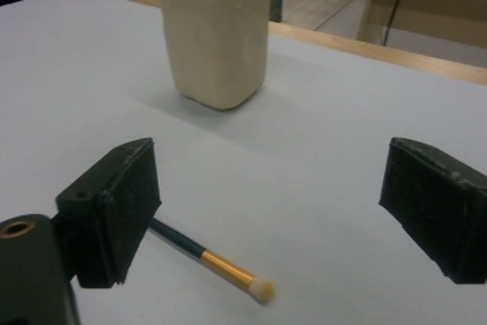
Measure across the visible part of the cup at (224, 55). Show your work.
Real size ≈ 9.5 cm
Opposite edges: (168, 55), (265, 55)
Apparent size = 265 - 168 = 97 px
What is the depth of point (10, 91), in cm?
32.9
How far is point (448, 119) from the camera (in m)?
0.293
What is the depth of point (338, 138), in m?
0.272
